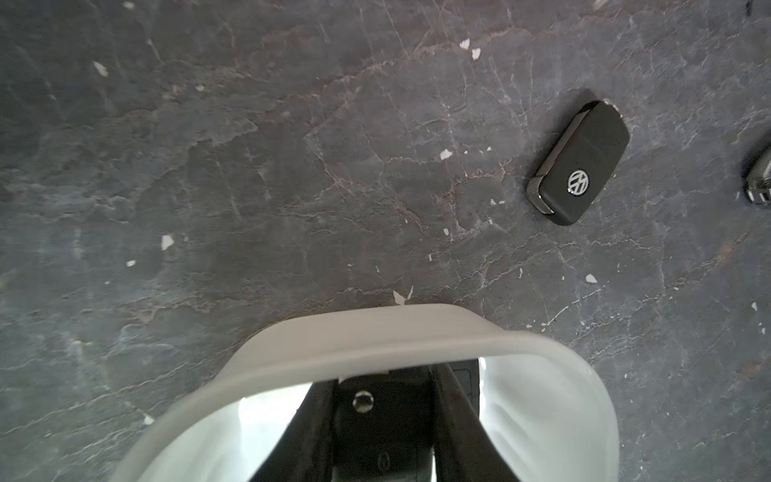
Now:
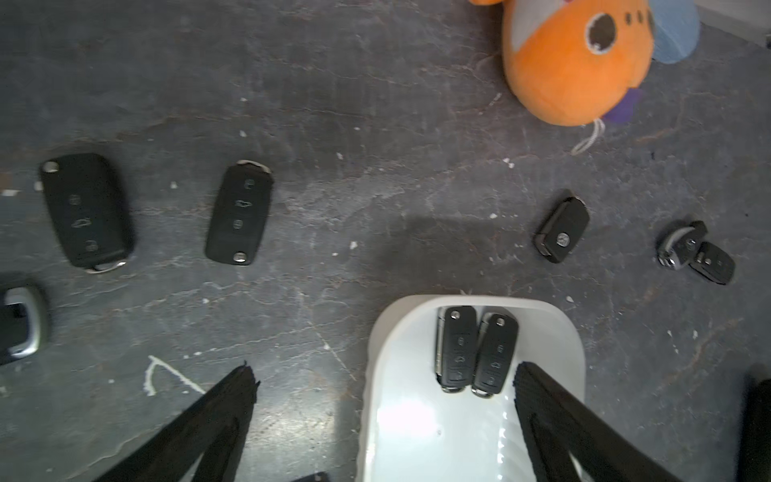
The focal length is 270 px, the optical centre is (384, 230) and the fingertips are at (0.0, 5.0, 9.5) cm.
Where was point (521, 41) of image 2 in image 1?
out of view
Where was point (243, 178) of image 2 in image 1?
out of view
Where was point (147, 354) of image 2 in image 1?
out of view
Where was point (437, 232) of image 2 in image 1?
[336, 197]
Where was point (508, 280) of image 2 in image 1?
[479, 263]
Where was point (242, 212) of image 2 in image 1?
out of view
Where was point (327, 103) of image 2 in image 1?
out of view
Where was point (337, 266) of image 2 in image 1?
[140, 283]
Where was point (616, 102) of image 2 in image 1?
out of view
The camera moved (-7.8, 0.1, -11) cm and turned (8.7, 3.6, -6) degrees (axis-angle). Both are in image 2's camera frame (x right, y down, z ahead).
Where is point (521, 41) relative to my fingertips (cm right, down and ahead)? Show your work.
Same point in image 1: out of view, so can't triangulate
Depth by eye ~ 20.7 cm
Right of the camera ~ 10.5 cm
Down from the camera ~ -13.6 cm
From the fingertips = (right, down, depth) - fingertips = (10.5, -13.6, 20.7) - (0.0, 5.0, 9.5) = (10.5, -18.6, 11.2) cm
If I closed now, would that point be between the fingertips? no
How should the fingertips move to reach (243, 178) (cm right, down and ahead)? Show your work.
Same point in image 1: out of view, so can't triangulate
Depth by eye ~ 18.7 cm
Right of the camera ~ -9.8 cm
Down from the camera ~ -3.4 cm
From the fingertips = (right, down, depth) - fingertips = (-9.8, -3.4, 18.7) - (0.0, 5.0, 9.5) = (-9.8, -8.4, 9.2) cm
If I closed now, would that point be between the fingertips? no
